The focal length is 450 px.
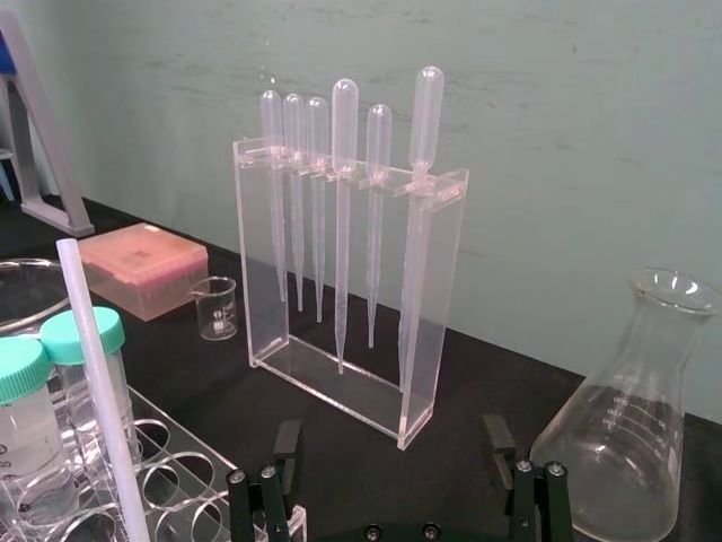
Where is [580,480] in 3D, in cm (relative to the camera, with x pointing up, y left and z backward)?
(-11.5, -12.2, -25.0)

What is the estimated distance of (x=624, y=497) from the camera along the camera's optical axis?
9.39 inches

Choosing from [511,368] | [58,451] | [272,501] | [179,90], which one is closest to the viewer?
[272,501]

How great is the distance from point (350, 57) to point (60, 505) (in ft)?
2.178

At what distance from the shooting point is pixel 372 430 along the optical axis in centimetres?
32.1

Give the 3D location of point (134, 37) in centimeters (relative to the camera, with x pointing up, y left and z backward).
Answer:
(51.7, 49.6, -94.5)

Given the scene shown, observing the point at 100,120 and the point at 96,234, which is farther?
the point at 100,120

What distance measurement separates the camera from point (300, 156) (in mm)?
292

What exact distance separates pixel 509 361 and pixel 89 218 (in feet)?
2.058

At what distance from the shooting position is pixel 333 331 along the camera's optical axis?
0.435 metres

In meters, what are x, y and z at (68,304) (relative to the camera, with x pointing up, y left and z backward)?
(-0.014, 0.159, -0.236)

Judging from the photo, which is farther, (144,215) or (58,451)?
(144,215)

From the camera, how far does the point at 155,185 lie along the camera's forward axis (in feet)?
3.629

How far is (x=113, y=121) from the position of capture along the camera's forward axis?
110.5 centimetres

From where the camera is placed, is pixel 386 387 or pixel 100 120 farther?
pixel 100 120

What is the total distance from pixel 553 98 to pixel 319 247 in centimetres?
41.1

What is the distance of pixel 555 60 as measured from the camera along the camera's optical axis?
0.531 metres

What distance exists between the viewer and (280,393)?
0.354m

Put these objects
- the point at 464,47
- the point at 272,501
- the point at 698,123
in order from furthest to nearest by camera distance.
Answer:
the point at 464,47
the point at 698,123
the point at 272,501

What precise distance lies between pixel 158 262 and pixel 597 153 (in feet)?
1.693

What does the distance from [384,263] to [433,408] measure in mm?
413

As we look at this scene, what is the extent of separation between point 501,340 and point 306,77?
540mm

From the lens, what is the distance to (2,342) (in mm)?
197
